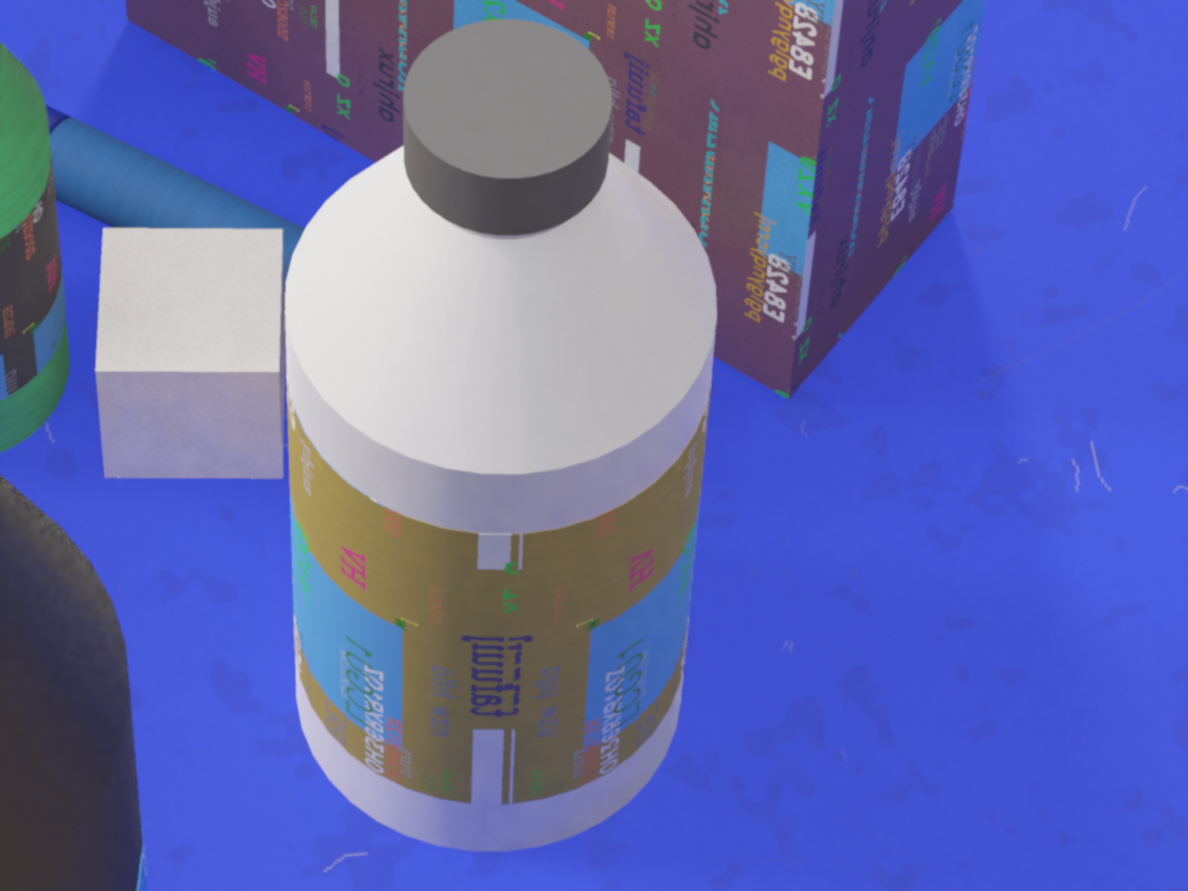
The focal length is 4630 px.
Along the camera's viewing axis, the bottle at column 496, row 454 is 68.1 cm out.
The image puts the cube at column 191, row 352 at a depth of 78.9 cm.
In this image, the depth of the point at column 195, row 660 is roughly 78.9 cm.
The distance from the camera to the point at column 915, row 76 is 79.5 cm.
The 3D distance between the cube at column 191, row 352 and the bottle at column 496, row 454 comes to 12.2 cm.
The distance from the camera to the point at column 551, row 251 is 67.2 cm.
The distance separating the point at column 859, row 217 and the point at column 915, row 76 is roughly 2.8 cm.
As the crow flies, the point at column 551, row 251 to the point at column 519, row 815 is 12.6 cm.
